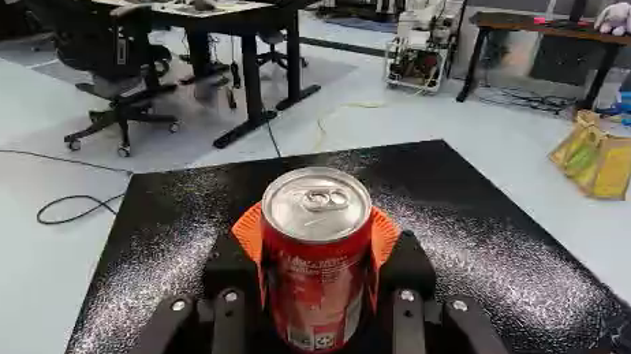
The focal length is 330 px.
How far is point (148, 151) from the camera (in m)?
1.982
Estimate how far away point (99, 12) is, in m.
1.560
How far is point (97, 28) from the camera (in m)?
1.558
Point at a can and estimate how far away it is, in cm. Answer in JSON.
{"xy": [314, 207], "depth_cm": 16.5}
